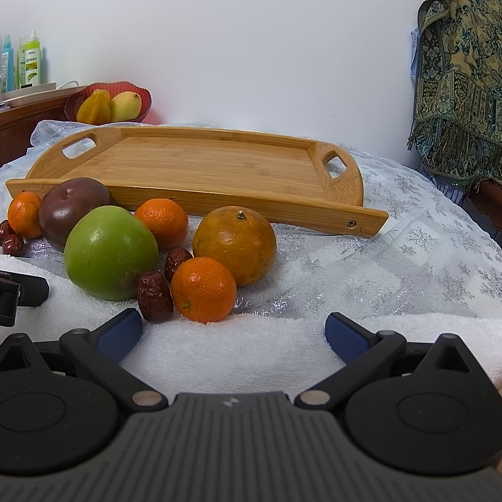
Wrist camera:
Any idea which is longer in real life, the dark purple fruit located at column 155, row 299 or the green fruit located at column 110, row 248?
The green fruit.
Is the large orange located at column 204, row 292 more than 1 centimeter wide from edge to edge?
Yep.
which way does the wooden tray located at column 206, row 170 move in the image to get to the dark purple fruit located at column 155, row 299, up or down?
Down.
